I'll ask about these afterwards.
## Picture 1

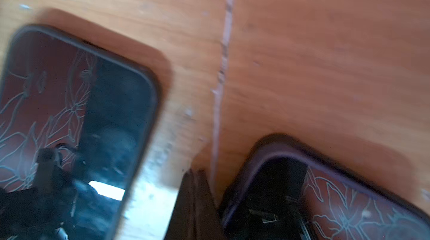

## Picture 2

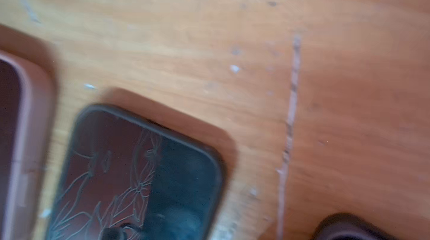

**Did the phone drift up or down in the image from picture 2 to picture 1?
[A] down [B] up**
B

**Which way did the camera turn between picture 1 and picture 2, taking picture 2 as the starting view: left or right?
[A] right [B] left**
A

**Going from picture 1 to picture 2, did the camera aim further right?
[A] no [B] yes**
A

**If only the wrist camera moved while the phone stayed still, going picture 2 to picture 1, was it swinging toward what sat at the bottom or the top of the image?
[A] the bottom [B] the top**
A

